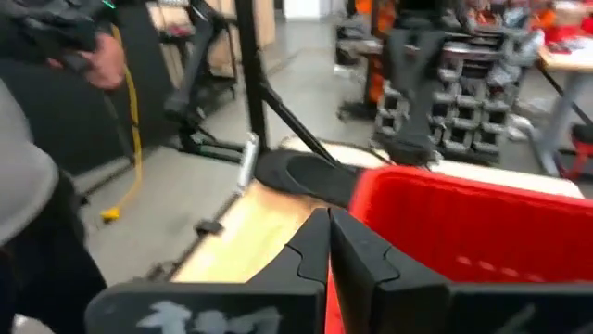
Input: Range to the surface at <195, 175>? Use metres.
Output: About 2.226 m
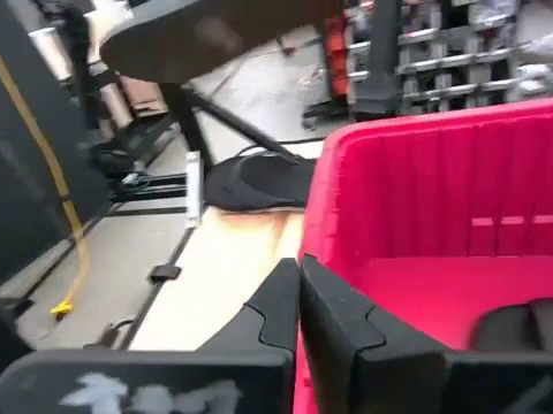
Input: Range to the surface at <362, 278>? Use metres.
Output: About 0.501 m
